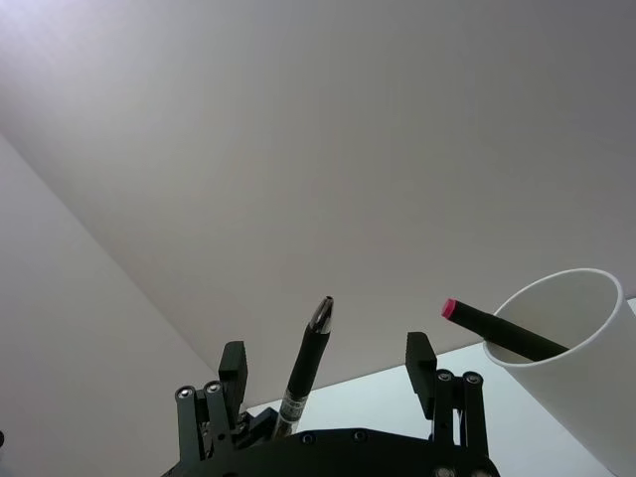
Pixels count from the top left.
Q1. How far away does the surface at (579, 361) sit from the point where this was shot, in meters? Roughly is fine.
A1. 0.21

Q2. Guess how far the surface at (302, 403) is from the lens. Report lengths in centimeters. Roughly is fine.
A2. 20

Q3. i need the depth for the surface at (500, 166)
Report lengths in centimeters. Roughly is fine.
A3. 37

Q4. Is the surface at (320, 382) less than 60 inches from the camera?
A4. Yes.

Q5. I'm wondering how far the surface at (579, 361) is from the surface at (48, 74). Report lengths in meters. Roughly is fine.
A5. 0.80

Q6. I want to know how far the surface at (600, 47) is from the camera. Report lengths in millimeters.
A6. 298

